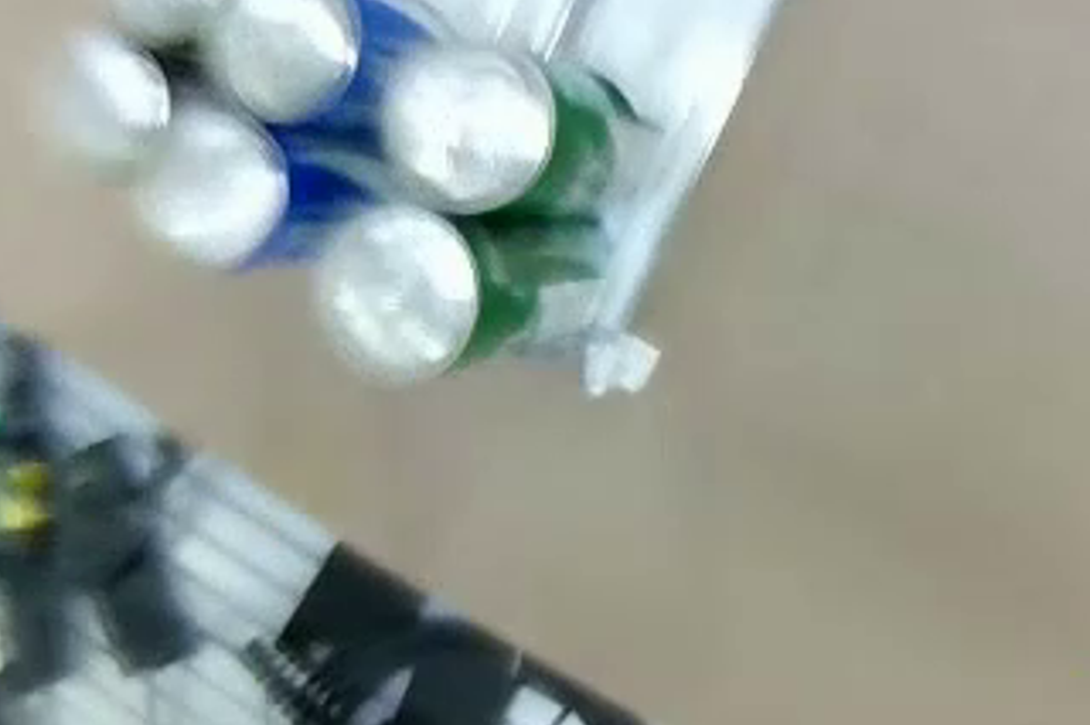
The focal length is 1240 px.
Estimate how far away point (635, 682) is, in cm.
50.4
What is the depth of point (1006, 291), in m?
0.45
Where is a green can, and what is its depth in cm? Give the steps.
Location: (488, 131)
Edge pixels: (511, 212), (519, 56)
Size in pixels = √((519 - 511)² + (212 - 56)²) = 156 px
Physical size ≈ 4.5 cm
Depth = focal length × physical size / size in pixels = 1240 × 4.5 / 156 = 35.8 cm
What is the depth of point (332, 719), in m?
0.69
